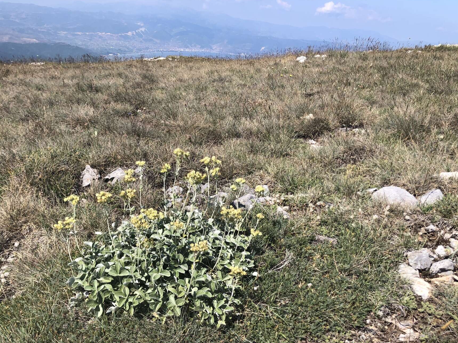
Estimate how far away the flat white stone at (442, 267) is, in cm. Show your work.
Edge pixels: (429, 269), (454, 263)
Real size: about 22.5 cm
Size in the image = sqrt((454 - 429)^2 + (269 - 263)^2) = 26 px
Focal length: about 280 px
Depth = focal length * real size / size in the image = 280 * 22.5 / 26 = 242.3 cm
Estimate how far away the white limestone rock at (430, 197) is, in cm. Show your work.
Edge pixels: (419, 203), (442, 192)
Real size: about 28.0 cm
Size in the image = sqrt((442 - 419)^2 + (203 - 192)^2) = 25 px
Depth = focal length * real size / size in the image = 280 * 28.0 / 25 = 313.6 cm
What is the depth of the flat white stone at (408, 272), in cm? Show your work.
Edge pixels: (398, 268), (419, 277)
Real size: about 20.3 cm
Size in the image = sqrt((419 - 398)^2 + (277 - 268)^2) = 23 px
Depth = focal length * real size / size in the image = 280 * 20.3 / 23 = 247.1 cm
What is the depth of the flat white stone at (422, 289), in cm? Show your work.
Edge pixels: (409, 280), (431, 295)
Real size: about 21.7 cm
Size in the image = sqrt((431 - 409)^2 + (295 - 280)^2) = 27 px
Depth = focal length * real size / size in the image = 280 * 21.7 / 27 = 225.0 cm
